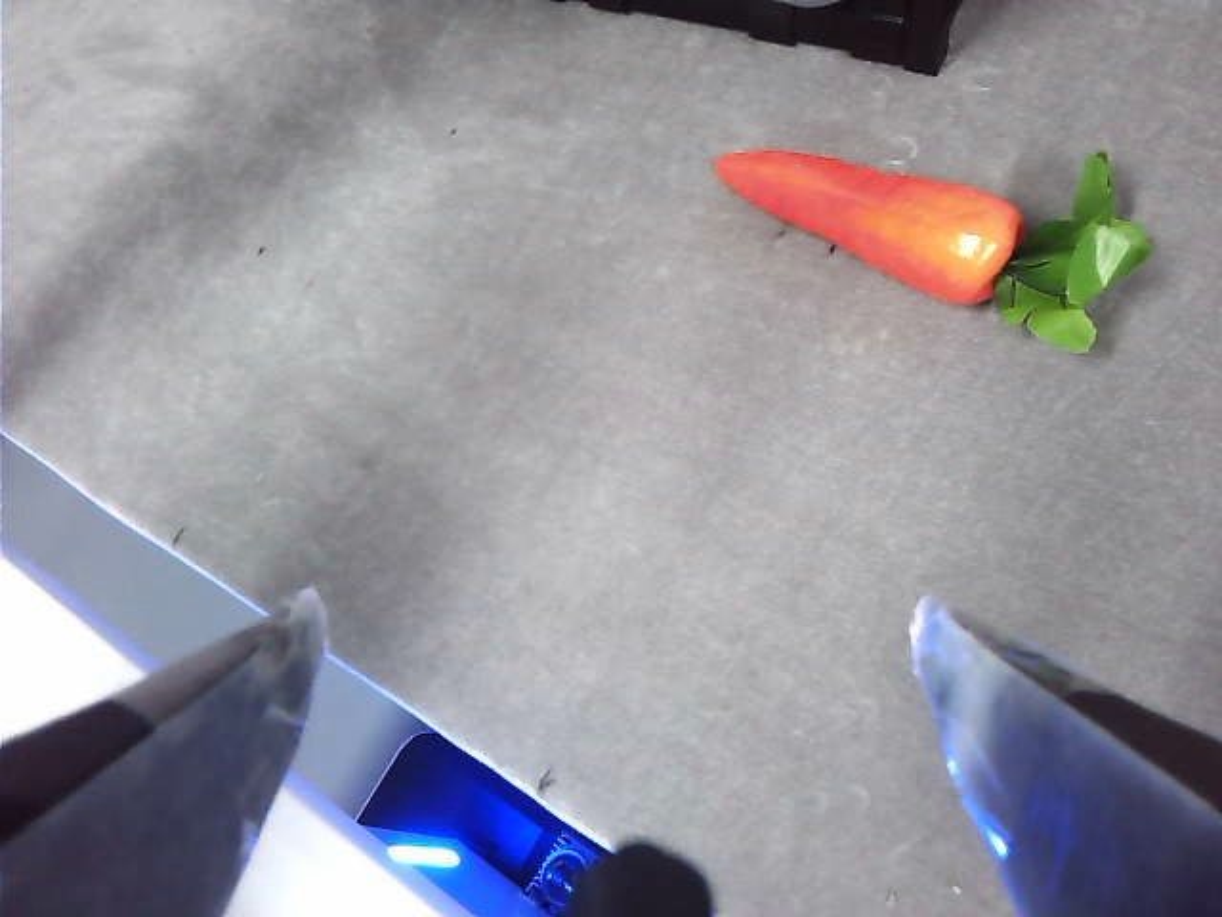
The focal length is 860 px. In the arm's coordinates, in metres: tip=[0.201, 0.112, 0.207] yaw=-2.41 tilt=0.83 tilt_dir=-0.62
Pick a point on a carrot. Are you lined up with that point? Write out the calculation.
Carrot: at (869, 218)
Spot straight below the gripper: (747, 755)
Error right in the picture ≈ 0.062 m
Error up in the picture ≈ 0.197 m
Picture right, in the arm's axes = (cos(yaw), sin(yaw)) = (cos(-2.41), sin(-2.41)) = (-0.744, -0.668)
Picture up, in the arm's axes = (-sin(yaw), cos(yaw)) = (0.668, -0.744)
Move = error right × picture right + error up × picture up = 0.062 × (-0.744, -0.668) + 0.197 × (0.668, -0.744) = (0.085, -0.188) m
Goal = tip + move = (0.201, 0.112) + (0.085, -0.188) = (0.286, -0.076) m
Distance to move = √(0.085² + (-0.188)²) = 0.206 m
Lined up (within 0.02 m)? 0.206 ≥ 0.02, so no
